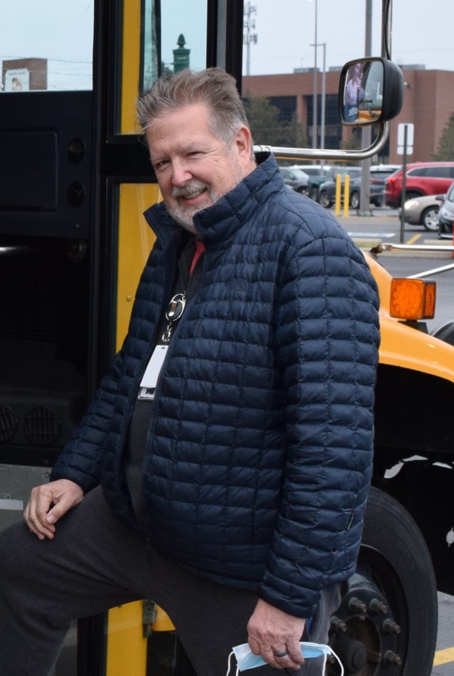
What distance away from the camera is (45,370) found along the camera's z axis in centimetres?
394

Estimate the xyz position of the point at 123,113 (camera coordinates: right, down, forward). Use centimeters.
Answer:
(-25, -54, 361)

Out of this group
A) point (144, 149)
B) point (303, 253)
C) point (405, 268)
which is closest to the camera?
point (303, 253)

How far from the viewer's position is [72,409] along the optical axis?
3797 millimetres

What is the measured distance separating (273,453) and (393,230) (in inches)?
1250

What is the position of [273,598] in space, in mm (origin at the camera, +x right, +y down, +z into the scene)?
(84, 475, 2746)

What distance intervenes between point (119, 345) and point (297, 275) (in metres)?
0.98

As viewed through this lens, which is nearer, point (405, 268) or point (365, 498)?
point (365, 498)

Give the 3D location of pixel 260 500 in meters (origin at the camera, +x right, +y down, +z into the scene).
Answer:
(0.06, 0.30, 2.82)

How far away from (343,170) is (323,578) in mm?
44766

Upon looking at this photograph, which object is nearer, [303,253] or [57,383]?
[303,253]

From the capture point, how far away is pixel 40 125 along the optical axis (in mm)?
3728

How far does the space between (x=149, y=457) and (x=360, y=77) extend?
1.22 m

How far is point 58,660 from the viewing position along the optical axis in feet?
12.2

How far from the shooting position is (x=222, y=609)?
2.95 m

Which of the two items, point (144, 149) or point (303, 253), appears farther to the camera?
point (144, 149)

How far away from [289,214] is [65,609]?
1.04 metres

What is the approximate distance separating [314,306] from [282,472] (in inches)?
12.7

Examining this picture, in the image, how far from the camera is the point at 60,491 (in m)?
3.27

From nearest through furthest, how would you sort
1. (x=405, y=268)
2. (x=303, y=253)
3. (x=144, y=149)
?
(x=303, y=253), (x=144, y=149), (x=405, y=268)

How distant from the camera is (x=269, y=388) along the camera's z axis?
281 cm

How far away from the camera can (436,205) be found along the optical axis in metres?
35.7

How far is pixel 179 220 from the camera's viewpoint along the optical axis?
302cm
